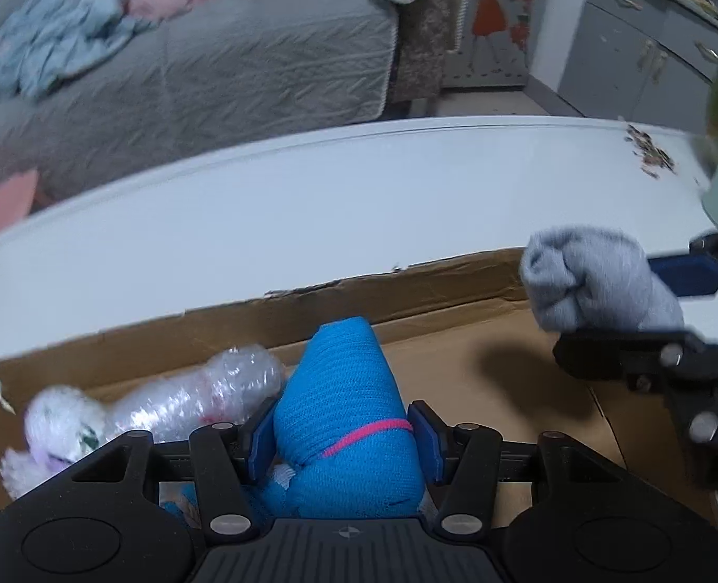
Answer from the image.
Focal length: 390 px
What depth would a depth sensor at the camera report for the open cardboard box at <454, 289>? Tell me briefly.
=> Maybe 18.3 centimetres.
depth from camera for the grey sock at <580, 283>
Tell me briefly.
=> Looks like 10.6 centimetres.
Which one's further back, pixel <598, 430> or pixel <317, 136>? Answer in a sentence.
=> I'd go with pixel <317, 136>.
How much more distant from the viewpoint is pixel <545, 81> than pixel <300, 299>? Tell me briefly.
=> 107.7 centimetres behind.
Range to pixel <229, 571>? Answer in a sentence.
=> Pixel <229, 571> sits about 4.4 centimetres away.
